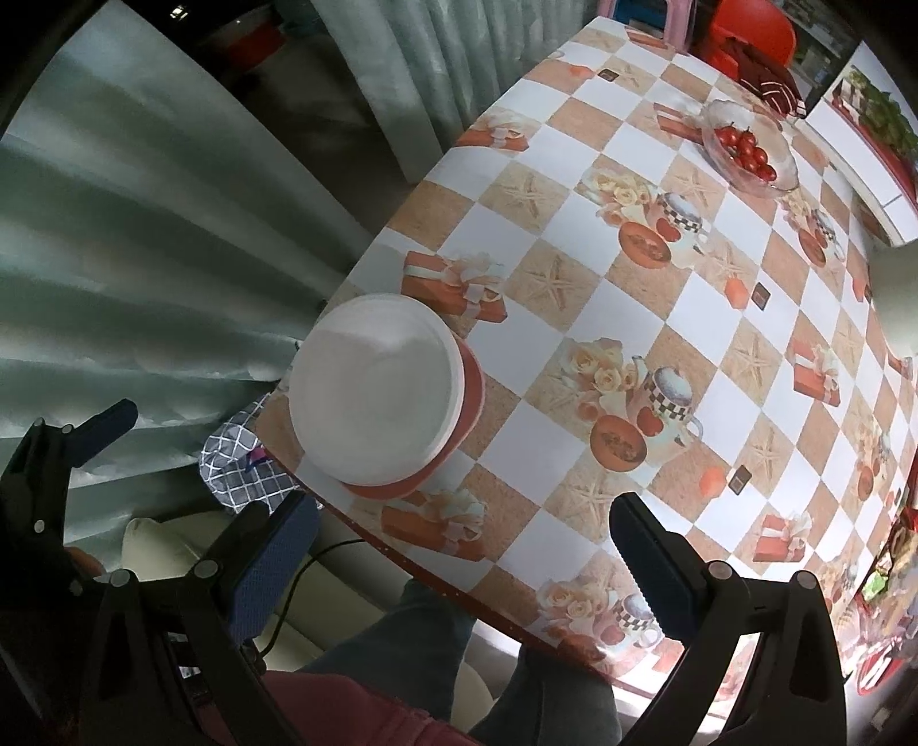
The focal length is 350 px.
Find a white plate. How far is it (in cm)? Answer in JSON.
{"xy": [377, 379], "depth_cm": 24.3}
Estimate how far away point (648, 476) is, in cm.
24.0
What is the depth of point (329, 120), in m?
0.964
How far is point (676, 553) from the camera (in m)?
0.068
